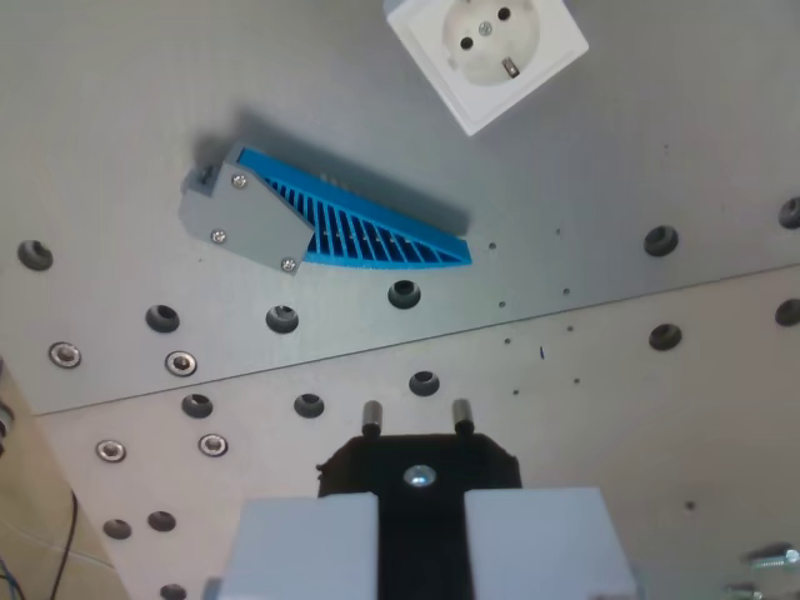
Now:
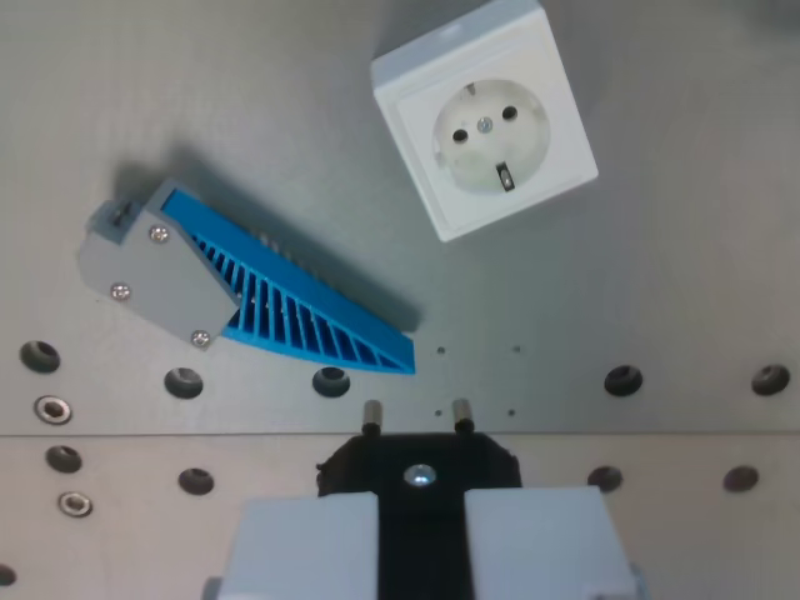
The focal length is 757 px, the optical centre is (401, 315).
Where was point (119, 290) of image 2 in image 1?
[217, 235]
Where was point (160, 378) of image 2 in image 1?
[262, 318]
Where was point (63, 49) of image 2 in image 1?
[135, 51]
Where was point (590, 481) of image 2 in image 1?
[651, 342]
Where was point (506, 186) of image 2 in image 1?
[512, 74]
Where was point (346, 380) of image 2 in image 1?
[417, 293]
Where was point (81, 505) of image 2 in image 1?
[218, 445]
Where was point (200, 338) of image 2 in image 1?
[288, 264]
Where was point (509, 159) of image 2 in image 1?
[511, 53]
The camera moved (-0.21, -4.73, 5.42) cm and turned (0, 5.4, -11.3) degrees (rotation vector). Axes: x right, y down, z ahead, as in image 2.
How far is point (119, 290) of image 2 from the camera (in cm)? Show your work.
In image 1: (217, 235)
Lens distortion: small
Corrected for the turn = (217, 235) rotated by (0, -5.4, 11.3) degrees = (160, 190)
Parallax in y = 190 − 290 = -100 px
Pixels from centre = 190 − 315 = -125 px
Depth = (focal length × move down − pixels from centre × move ahead) / parallax = (757 × (-4.73) − (-125) × 5.42) / (-100) = (-3580.61 − (-677.5)) / (-100) = -2903.11 / (-100) = 29.0 cm
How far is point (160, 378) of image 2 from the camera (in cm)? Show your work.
In image 1: (262, 318)
Lens distortion: small
Corrected for the turn = (262, 318) rotated by (0, -5.4, 11.3) degrees = (189, 283)
Parallax in y = 283 − 378 = -95 px
Pixels from centre = 283 − 315 = -32 px
Depth = (focal length × move down − pixels from centre × move ahead) / parallax = (757 × (-4.73) − (-32) × 5.42) / (-95) = (-3580.61 − (-173.44)) / (-95) = -3407.17 / (-95) = 35.9 cm
